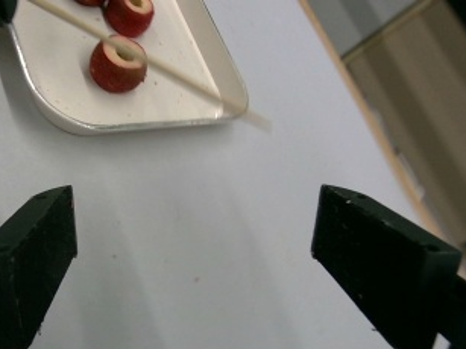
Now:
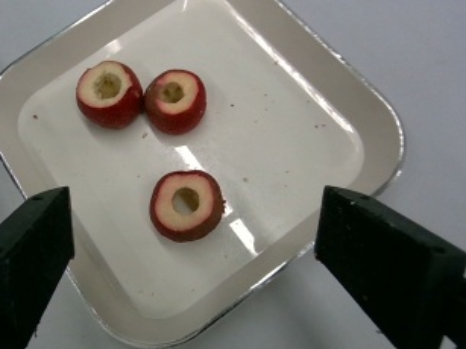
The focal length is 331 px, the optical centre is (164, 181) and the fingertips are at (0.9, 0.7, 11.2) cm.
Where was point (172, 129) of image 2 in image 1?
[120, 27]
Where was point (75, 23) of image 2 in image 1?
out of view
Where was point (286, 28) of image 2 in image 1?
[205, 27]
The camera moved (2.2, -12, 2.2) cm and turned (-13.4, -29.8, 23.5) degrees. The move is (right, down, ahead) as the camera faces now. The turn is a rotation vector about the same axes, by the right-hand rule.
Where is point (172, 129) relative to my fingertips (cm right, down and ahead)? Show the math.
In image 1: (120, 27)
Lens distortion: small
With the camera's turn undone = (120, 27) rotated by (13.4, 29.8, -23.5) degrees = (212, -84)
Shift in y = -84 − 129 = -213 px
Pixels from centre = -84 − 181 = -265 px
Depth = (focal length × move down − pixels from centre × move ahead) / shift = (331 × (-12) − (-265) × 2.2) / (-213) = (-3972 − (-583)) / (-213) = -3389 / (-213) = 15.9 cm
Right of the camera = (x − centre x) × depth / focal length = (172 − 164) × 15.9 / 331 = 0.4 cm
Down from the camera = (y − centre y) × depth / focal length = (129 − 181) × 15.9 / 331 = -2.5 cm
Offset = (right, down, depth) − fingertips = (0.4, -2.5, 15.9) − (0.9, 0.7, 11.2) = (-0.5, -3.2, 4.7) cm
If I closed now, would that point be between the fingertips? no
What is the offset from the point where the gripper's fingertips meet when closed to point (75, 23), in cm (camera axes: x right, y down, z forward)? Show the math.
In image 1: out of view, so can't triangulate
Depth by eye ≈ 16.6 cm
Right of the camera = (x − centre x) × depth / focal length = (75 − 164) × 16.6 / 331 = -4.5 cm
Down from the camera = (y − centre y) × depth / focal length = (23 − 181) × 16.6 / 331 = -7.9 cm
Offset = (right, down, depth) − fingertips = (-4.5, -7.9, 16.6) − (0.9, 0.7, 11.2) = (-5.4, -8.6, 5.4) cm
If I closed now, would that point be between the fingertips? no
